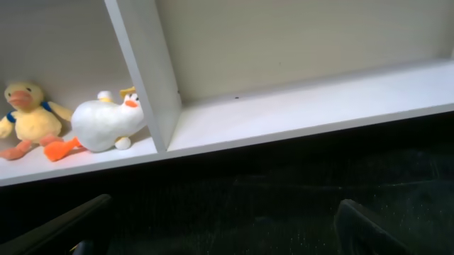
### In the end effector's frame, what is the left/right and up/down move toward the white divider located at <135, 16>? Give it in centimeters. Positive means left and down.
11.6, -6.2

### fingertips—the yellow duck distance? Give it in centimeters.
43.5

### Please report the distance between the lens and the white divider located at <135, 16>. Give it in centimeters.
28.4

